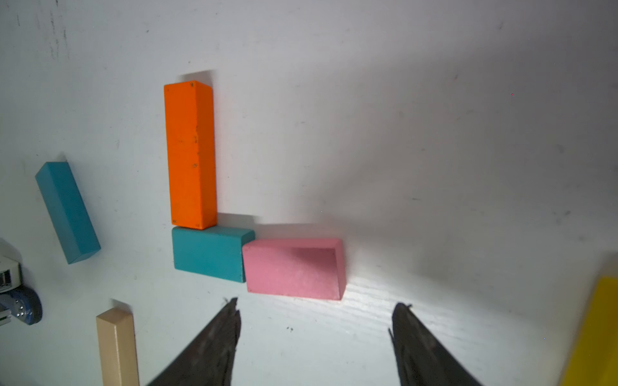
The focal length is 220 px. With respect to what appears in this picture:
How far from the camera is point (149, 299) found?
0.606 ft

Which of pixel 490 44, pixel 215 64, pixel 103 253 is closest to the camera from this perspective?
pixel 490 44

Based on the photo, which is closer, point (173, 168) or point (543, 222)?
point (543, 222)

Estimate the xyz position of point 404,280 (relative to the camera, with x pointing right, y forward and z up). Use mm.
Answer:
(52, 118, -45)

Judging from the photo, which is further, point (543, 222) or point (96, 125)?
point (96, 125)

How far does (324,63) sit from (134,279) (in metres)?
0.222

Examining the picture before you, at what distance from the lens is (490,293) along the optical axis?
4.15 inches

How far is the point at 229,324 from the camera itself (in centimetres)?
8.7

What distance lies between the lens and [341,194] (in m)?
0.123

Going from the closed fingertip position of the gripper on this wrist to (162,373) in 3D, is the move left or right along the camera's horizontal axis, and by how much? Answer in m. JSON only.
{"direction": "left", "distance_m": 0.048}

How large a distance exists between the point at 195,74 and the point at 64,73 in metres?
0.147

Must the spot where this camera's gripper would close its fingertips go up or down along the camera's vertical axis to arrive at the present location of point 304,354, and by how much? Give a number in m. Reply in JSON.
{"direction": "down", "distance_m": 0.048}

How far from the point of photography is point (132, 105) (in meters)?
0.166

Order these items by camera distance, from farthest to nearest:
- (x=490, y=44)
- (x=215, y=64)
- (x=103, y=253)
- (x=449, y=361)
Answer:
1. (x=103, y=253)
2. (x=215, y=64)
3. (x=490, y=44)
4. (x=449, y=361)

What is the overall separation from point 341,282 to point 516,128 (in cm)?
10.6

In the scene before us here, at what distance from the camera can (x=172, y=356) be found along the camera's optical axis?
18.4 centimetres

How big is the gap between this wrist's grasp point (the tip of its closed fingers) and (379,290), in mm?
45

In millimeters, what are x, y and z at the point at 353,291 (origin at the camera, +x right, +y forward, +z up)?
(26, 127, -55)

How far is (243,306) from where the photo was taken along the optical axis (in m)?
0.154

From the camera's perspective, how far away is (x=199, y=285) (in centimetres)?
16.4

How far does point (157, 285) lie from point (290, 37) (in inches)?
7.88

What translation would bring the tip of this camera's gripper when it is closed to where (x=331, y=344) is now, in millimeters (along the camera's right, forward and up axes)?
(9, 40, -38)

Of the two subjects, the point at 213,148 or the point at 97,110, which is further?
the point at 97,110

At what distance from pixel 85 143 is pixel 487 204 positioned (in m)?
0.298

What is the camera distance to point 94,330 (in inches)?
8.52

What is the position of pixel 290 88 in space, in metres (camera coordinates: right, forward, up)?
(-0.011, 0.125, 0.055)
